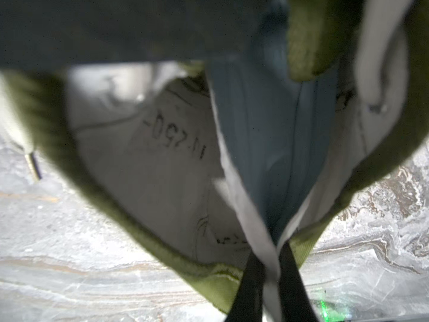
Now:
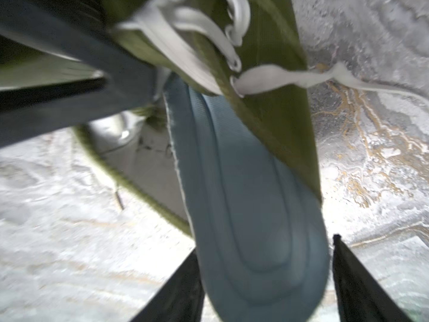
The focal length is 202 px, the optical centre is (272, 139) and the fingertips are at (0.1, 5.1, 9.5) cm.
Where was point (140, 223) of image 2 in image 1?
[67, 200]
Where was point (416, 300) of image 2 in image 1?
[352, 297]
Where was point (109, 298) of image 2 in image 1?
out of view
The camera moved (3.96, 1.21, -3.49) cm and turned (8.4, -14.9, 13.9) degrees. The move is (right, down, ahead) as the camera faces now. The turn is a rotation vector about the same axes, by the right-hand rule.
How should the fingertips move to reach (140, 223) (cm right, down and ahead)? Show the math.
Match in image 1: (67, 200)
Lens distortion: small, but non-square pixels can throw off triangulation
Depth by eye ≈ 18.3 cm
Right of the camera ≈ -12.0 cm
Down from the camera ≈ 7.1 cm
From the fingertips = (right, down, depth) − fingertips = (-12.0, 7.1, 18.3) − (0.1, 5.1, 9.5) = (-12.1, 2.0, 8.8) cm
Would closing now pinch that exact spot? no
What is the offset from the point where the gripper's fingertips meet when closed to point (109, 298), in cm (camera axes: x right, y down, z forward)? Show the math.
Match in image 1: out of view, so can't triangulate
Depth by eye ≈ 20.0 cm
Right of the camera ≈ -16.2 cm
Down from the camera ≈ 14.8 cm
From the fingertips = (right, down, depth) − fingertips = (-16.2, 14.8, 20.0) − (0.1, 5.1, 9.5) = (-16.3, 9.7, 10.5) cm
Would closing now pinch that exact spot? no
